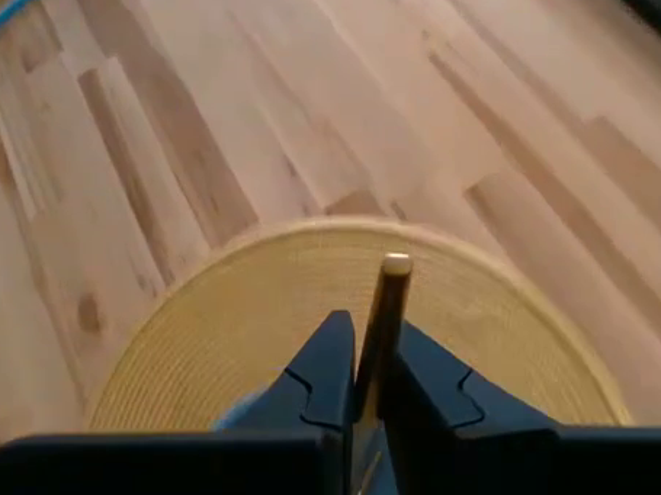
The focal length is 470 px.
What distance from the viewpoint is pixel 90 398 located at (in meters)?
0.34

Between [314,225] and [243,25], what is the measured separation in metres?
0.20

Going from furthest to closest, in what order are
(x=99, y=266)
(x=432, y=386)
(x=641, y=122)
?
(x=99, y=266) → (x=641, y=122) → (x=432, y=386)

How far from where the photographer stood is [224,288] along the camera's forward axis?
338 mm

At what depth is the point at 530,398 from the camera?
0.28 metres

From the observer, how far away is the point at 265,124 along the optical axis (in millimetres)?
376

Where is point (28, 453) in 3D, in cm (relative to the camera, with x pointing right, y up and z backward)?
(-2.2, -1.5, -3.4)

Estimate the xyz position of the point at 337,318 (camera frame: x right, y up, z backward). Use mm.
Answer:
(2, -15, -101)

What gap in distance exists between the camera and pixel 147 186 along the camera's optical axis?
0.38 metres

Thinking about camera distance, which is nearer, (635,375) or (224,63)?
(635,375)

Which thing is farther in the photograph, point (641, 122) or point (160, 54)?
point (160, 54)

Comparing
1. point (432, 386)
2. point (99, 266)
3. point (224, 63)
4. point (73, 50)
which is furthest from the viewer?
point (73, 50)

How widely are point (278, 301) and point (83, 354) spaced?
0.511 feet

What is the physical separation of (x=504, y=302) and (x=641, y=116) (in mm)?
160

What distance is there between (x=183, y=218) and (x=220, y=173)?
1.78 inches

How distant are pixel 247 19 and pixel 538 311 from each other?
335mm

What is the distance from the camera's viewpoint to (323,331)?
0.09 metres

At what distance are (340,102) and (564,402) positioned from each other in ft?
0.85

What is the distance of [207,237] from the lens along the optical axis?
0.35 m

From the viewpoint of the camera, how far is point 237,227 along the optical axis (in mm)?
353

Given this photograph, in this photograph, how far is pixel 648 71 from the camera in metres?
0.33

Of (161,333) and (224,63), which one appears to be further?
(224,63)

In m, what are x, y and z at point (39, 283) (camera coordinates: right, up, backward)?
(-0.233, -0.029, -0.373)
